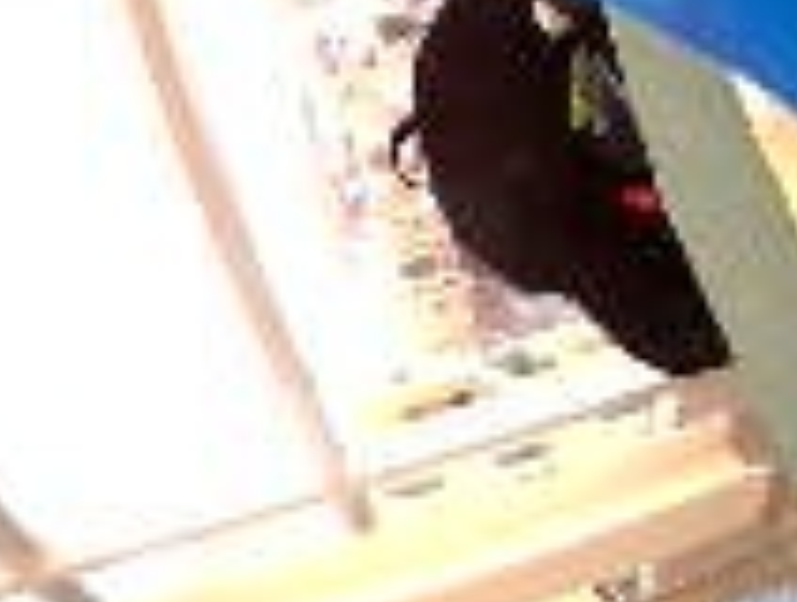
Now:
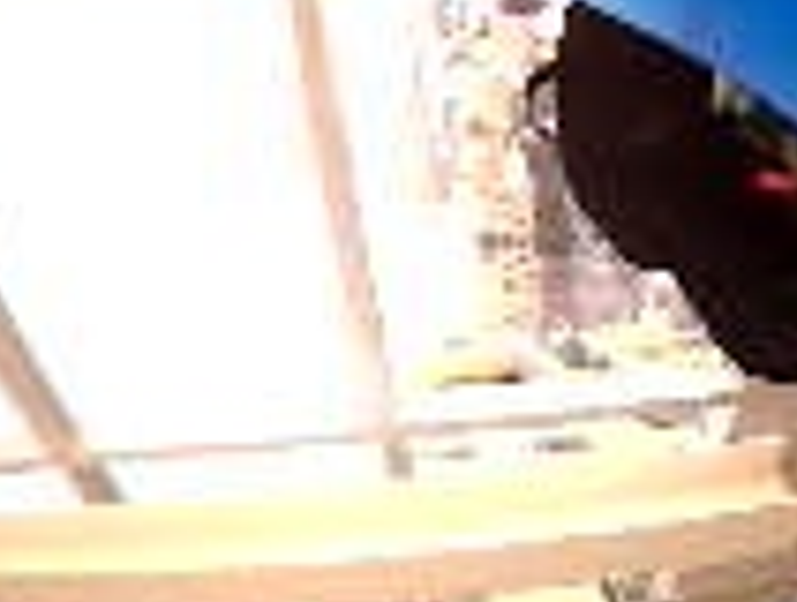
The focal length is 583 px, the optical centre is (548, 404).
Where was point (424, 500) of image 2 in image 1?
[397, 543]
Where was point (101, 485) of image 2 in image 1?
[77, 596]
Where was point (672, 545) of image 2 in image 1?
[650, 538]
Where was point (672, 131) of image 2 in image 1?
[541, 156]
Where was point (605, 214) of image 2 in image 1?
[493, 250]
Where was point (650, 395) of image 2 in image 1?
[596, 396]
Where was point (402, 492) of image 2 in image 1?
[371, 542]
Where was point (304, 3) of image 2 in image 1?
[173, 86]
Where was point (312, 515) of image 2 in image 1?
[286, 583]
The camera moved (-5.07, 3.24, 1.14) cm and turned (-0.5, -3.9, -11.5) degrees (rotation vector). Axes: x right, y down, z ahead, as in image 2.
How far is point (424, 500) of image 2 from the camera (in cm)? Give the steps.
Match in image 1: (397, 543)
Lens distortion: small
Without the rotation = (397, 543) rotated by (0.5, 3.9, 11.5) degrees = (415, 507)
Shift in x = 415 - 424 = -9 px, too small to triangulate
Depth by eye ≈ 156.9 cm
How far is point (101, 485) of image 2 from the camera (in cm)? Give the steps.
Match in image 1: (77, 596)
Lens distortion: too large to triangulate
Depth by eye ≈ 179.5 cm
